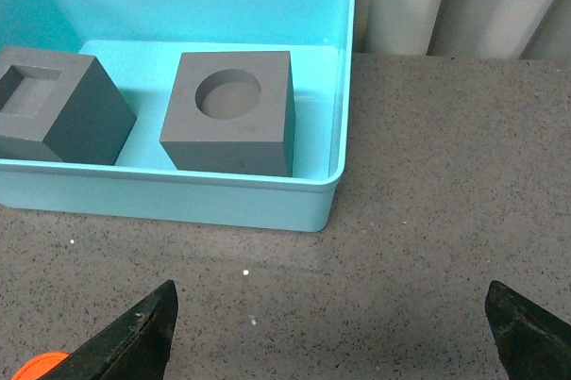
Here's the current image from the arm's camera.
As viewed from the wrist camera, by how much is the box seen at [136, 23] above or below the gripper's line?
That's 1.6 inches up, gripper frame.

Identify whether the box seen at [136, 23] is left or right of the gripper in the image.
Left, no doubt.

What forward distance along the gripper's pointing direction separates the fingertips from the box seen at [136, 23]?
14.9 inches forward.

